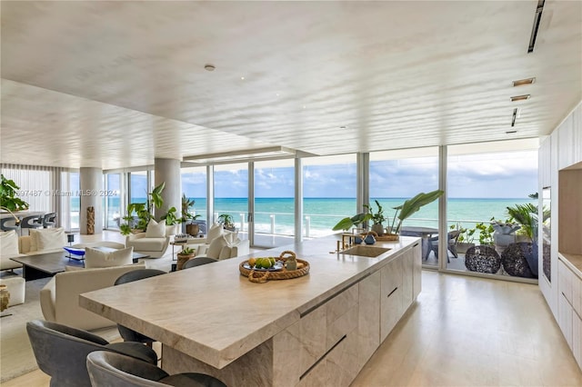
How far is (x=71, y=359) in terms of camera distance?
1.41 meters

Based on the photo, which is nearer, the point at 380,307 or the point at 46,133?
the point at 380,307

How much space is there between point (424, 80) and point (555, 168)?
2366 millimetres

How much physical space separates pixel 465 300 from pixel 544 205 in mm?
1692

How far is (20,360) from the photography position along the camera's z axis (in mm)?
2777

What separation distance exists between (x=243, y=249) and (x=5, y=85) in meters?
3.42

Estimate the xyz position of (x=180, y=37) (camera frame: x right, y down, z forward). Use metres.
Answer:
(-0.67, -0.95, 1.89)

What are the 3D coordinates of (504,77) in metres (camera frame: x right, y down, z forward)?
(1.71, -0.93, 2.49)

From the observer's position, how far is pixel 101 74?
2424 millimetres

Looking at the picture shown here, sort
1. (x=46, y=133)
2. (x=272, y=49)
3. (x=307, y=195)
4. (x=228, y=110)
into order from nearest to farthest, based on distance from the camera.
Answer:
1. (x=272, y=49)
2. (x=228, y=110)
3. (x=46, y=133)
4. (x=307, y=195)

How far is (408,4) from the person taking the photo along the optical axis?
1562 millimetres

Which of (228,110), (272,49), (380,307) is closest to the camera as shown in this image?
(272,49)

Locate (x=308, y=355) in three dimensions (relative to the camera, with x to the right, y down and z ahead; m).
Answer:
(0.10, 0.93, 1.79)

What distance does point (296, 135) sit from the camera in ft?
16.5

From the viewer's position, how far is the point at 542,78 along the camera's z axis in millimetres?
2479

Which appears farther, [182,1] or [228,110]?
[228,110]

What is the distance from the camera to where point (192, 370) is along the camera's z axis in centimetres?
179

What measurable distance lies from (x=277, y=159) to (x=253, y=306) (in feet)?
22.6

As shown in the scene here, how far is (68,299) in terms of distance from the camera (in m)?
3.06

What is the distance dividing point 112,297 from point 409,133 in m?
4.33

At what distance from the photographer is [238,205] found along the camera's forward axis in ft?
75.1

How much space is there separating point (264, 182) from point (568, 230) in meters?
20.4

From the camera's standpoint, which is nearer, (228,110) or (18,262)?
(228,110)
